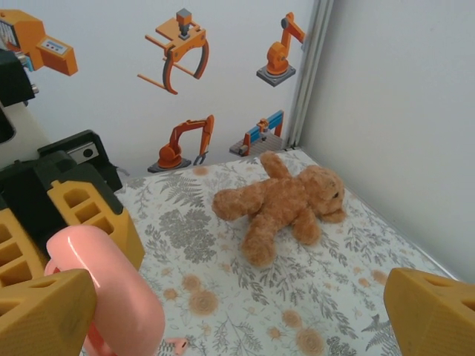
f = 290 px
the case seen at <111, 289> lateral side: left
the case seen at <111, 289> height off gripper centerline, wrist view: down 0.9 cm
